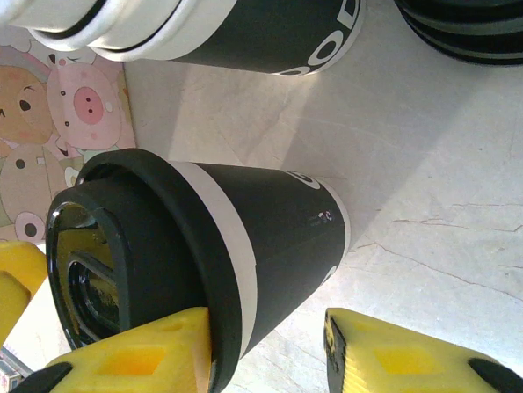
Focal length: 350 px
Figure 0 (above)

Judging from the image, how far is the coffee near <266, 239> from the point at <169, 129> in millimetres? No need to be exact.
185 mm
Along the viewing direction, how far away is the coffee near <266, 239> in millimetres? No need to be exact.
113 mm
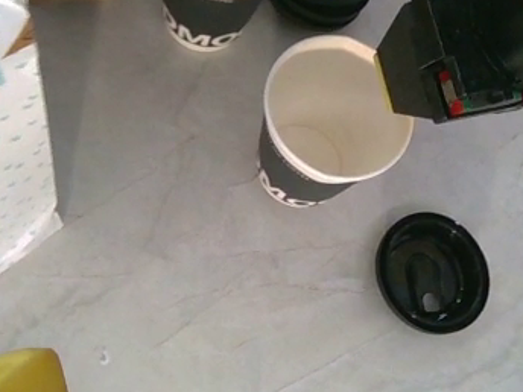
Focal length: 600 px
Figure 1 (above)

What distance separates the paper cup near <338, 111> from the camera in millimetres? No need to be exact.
367 mm
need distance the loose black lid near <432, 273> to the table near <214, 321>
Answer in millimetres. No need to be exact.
167 mm
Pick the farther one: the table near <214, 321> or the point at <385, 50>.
the table near <214, 321>
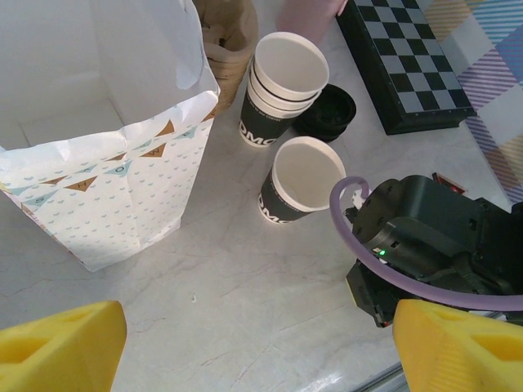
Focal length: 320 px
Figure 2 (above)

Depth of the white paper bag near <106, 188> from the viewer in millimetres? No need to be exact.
195 mm
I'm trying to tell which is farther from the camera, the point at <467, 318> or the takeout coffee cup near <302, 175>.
the takeout coffee cup near <302, 175>
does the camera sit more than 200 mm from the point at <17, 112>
yep
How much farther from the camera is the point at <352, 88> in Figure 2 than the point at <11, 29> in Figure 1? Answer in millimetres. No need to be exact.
412 mm
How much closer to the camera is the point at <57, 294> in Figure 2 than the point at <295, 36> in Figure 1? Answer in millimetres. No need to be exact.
142 mm
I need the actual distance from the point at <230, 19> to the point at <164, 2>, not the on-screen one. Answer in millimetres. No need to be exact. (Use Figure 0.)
24 mm
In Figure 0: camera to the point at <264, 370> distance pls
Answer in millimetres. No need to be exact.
235 mm
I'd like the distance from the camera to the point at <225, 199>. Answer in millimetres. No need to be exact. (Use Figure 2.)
435 mm
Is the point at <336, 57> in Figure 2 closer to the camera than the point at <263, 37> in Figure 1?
nope
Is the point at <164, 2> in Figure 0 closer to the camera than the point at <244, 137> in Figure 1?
yep
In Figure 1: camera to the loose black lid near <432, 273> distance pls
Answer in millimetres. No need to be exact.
450 mm
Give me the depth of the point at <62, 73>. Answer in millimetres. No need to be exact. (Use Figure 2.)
368 mm
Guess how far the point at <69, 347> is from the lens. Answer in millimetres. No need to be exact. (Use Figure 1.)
387 mm
